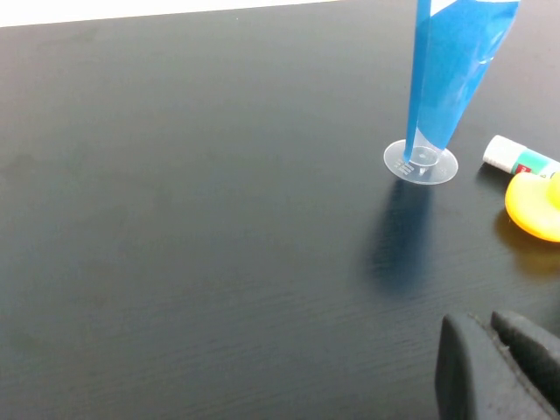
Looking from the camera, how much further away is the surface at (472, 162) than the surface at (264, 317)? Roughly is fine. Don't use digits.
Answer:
Eleven centimetres
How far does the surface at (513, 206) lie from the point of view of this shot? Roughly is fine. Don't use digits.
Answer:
Thirty-three centimetres
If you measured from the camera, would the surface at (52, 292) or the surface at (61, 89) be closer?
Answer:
The surface at (52, 292)
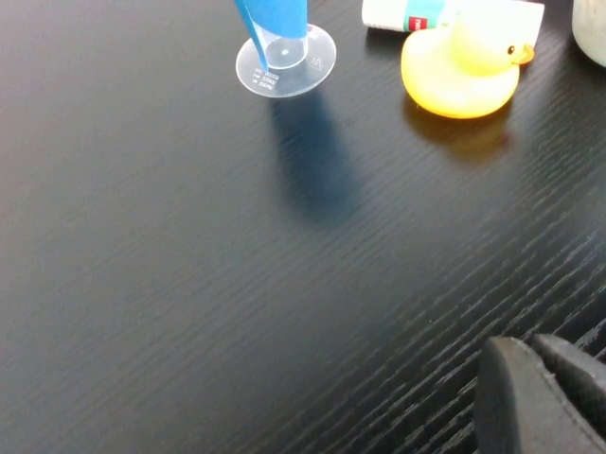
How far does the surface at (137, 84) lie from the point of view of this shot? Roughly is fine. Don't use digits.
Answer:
Thirty centimetres
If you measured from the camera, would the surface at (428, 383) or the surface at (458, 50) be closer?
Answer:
The surface at (428, 383)
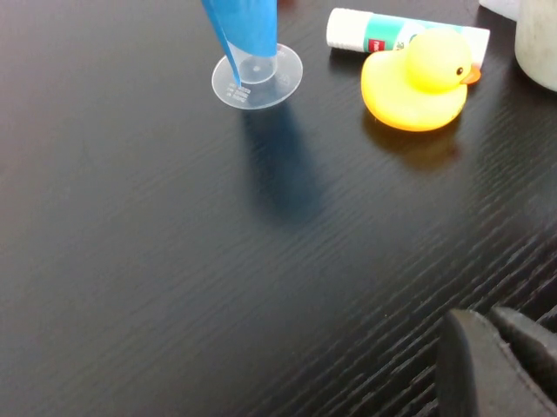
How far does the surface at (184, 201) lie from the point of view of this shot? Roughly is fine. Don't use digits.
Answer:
Twenty-six centimetres
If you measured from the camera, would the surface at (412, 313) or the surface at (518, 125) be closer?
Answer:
The surface at (412, 313)
